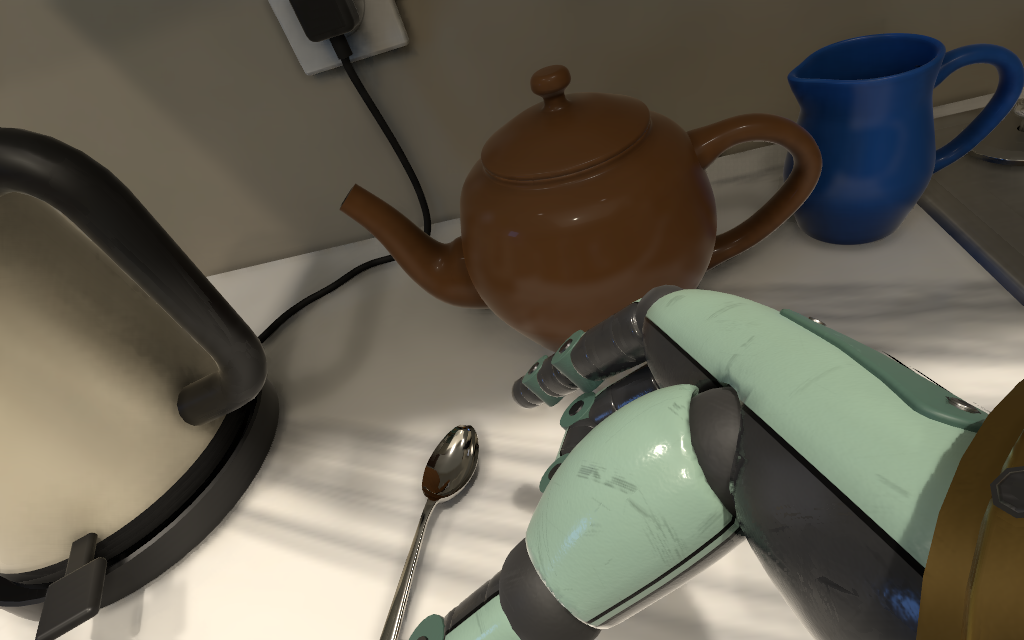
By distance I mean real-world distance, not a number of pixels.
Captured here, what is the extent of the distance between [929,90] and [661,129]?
136 millimetres

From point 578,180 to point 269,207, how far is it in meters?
0.360

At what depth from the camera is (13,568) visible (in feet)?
0.877

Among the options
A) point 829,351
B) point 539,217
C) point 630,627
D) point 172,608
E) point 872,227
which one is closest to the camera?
point 829,351

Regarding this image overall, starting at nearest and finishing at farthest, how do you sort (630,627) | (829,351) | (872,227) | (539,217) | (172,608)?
1. (829,351)
2. (630,627)
3. (539,217)
4. (172,608)
5. (872,227)

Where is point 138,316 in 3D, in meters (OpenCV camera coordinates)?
(-0.197, -0.002, 0.283)

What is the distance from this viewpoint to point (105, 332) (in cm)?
26.2

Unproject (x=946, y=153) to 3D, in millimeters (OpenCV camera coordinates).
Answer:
(246, -94, 304)

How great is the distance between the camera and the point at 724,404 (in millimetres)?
75

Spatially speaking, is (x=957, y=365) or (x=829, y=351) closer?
(x=829, y=351)

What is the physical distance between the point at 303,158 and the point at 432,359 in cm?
23.3

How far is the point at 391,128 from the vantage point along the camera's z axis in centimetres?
43.8

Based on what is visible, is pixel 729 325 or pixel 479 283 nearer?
pixel 729 325

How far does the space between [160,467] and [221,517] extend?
4.4cm

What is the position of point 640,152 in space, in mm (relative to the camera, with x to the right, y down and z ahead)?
(58, -76, 243)

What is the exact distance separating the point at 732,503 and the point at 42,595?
350 mm

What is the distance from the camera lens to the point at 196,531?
0.288 metres

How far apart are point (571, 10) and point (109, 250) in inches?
12.61

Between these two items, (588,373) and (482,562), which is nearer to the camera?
(588,373)

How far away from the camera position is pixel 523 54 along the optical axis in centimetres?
39.6

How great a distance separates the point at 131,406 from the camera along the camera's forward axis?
26.8 cm

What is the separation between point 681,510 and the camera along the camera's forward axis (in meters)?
0.072

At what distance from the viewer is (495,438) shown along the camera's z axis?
28.9 centimetres
